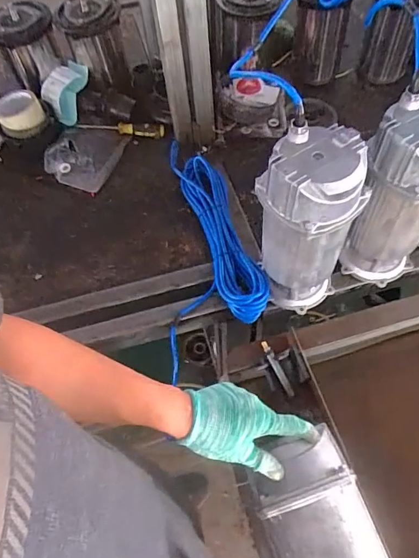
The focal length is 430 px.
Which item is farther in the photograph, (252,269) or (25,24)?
(25,24)

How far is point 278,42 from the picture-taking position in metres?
1.133

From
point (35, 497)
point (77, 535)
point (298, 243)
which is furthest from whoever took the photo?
point (298, 243)

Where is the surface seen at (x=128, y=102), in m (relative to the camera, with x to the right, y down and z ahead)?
(-0.191, -0.417, 1.022)

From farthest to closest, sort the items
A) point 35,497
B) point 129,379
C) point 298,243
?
point 298,243
point 129,379
point 35,497

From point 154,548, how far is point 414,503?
1.932ft

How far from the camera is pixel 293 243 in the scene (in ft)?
1.939

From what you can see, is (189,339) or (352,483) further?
(189,339)

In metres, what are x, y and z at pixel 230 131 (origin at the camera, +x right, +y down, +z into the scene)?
(0.047, -0.333, 0.976)

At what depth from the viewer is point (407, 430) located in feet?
2.483

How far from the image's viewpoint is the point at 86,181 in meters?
0.973

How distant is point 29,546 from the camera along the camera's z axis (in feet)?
0.758

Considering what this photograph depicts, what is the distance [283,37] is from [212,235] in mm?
629

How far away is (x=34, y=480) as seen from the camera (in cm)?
25.1

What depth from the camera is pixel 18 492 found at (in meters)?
0.236

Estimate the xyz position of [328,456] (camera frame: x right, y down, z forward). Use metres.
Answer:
(0.148, 0.221, 0.522)

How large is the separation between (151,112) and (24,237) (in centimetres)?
41.3

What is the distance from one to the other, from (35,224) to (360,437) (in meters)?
0.798

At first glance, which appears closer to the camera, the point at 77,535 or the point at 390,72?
the point at 77,535

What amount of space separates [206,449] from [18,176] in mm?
784

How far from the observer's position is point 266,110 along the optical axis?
0.980m

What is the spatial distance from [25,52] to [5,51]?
0.168ft

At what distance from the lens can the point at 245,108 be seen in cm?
97.8
